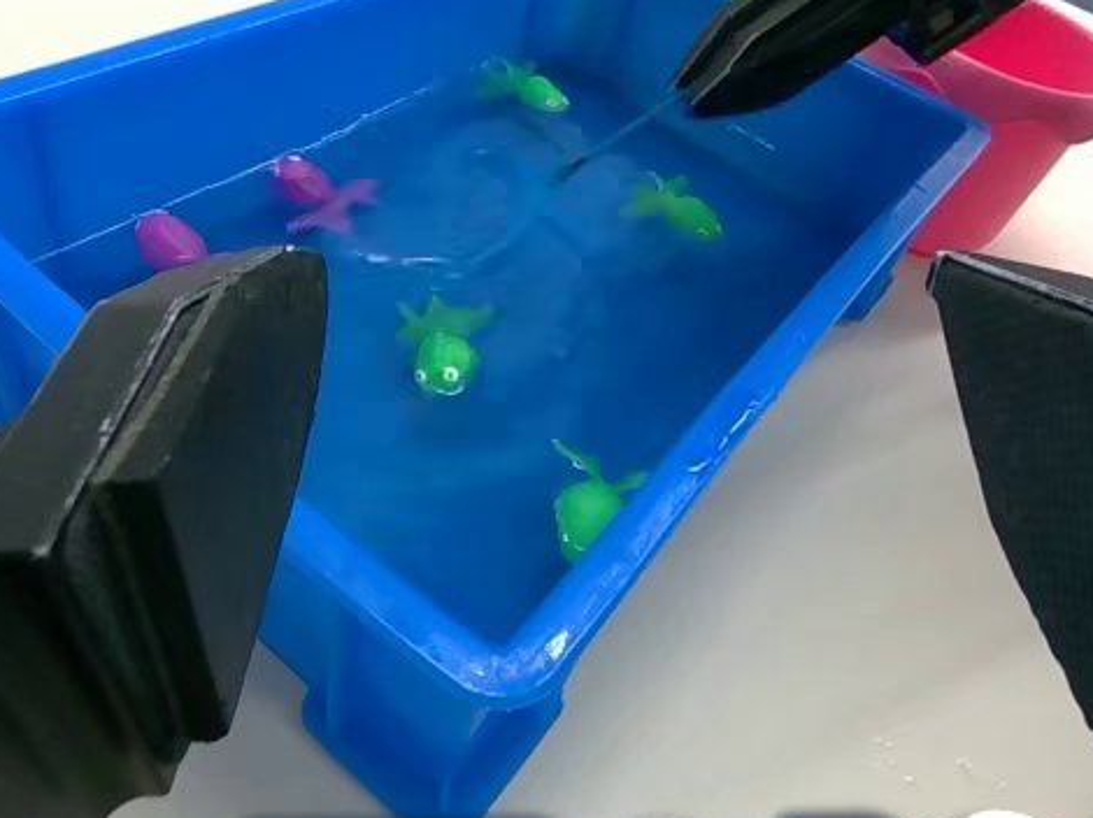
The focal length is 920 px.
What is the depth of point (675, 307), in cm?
31.7
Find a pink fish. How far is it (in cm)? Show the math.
Position in the image: (170, 245)
Edge pixels: (138, 246), (194, 232)
Span in the image = √((194 - 138)² + (246 - 232)²) = 58 px
Real span ≈ 1.6 cm
Depth = focal length × real span / span in the image = 920 × 1.6 / 58 = 25.4 cm
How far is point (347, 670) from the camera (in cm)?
17.3
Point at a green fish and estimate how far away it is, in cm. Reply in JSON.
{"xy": [445, 368], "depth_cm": 26.4}
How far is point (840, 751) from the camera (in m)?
0.234
